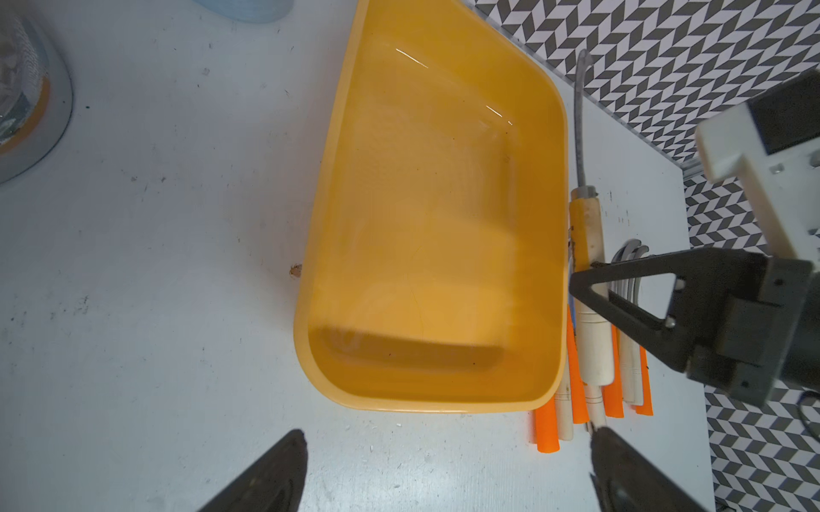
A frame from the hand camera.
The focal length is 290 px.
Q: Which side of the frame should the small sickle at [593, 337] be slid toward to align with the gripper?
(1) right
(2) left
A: (2)
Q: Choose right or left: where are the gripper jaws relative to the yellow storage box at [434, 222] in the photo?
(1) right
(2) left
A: (2)
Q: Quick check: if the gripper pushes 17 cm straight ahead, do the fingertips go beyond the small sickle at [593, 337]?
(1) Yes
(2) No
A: (1)
